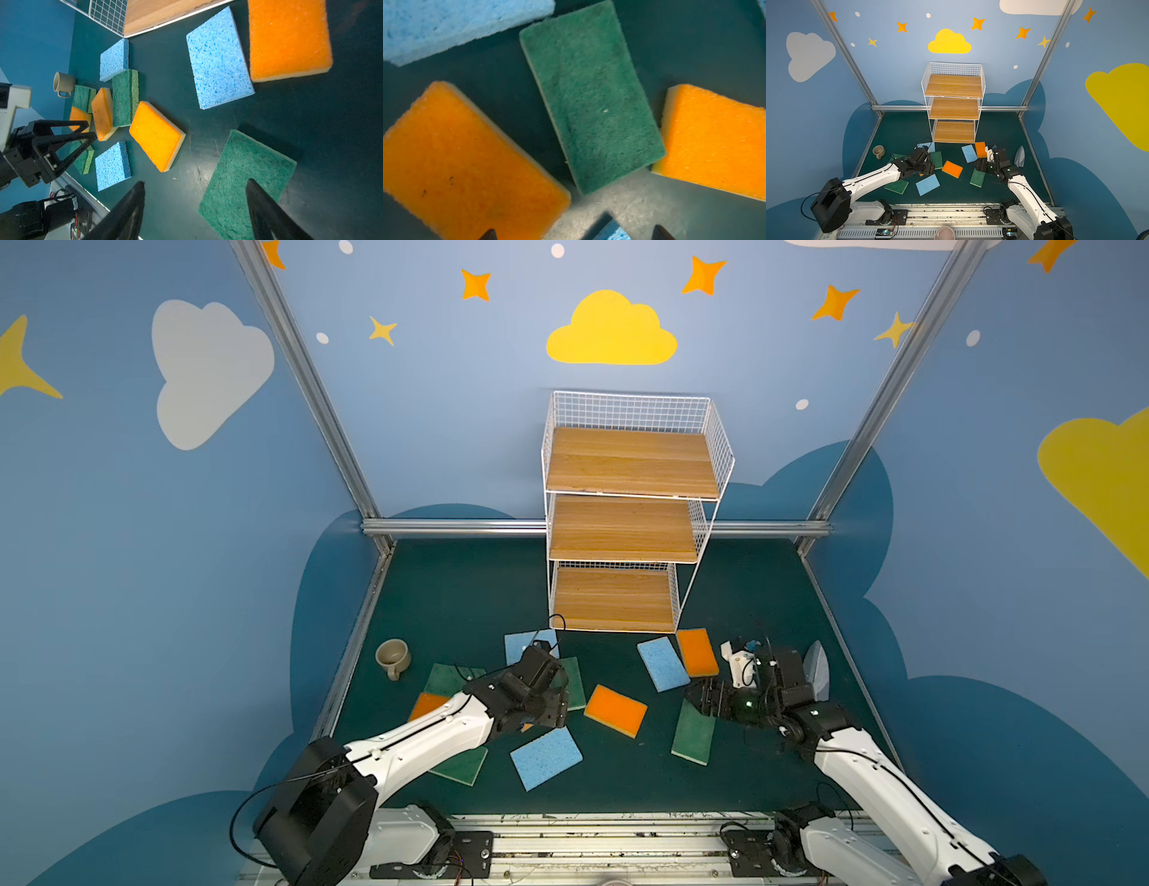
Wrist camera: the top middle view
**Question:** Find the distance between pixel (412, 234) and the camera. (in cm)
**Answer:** ~13 cm

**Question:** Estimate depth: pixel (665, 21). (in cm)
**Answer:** ~17 cm

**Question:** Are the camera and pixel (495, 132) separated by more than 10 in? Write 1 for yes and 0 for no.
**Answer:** 0

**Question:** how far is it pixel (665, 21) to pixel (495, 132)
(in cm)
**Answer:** ~16 cm

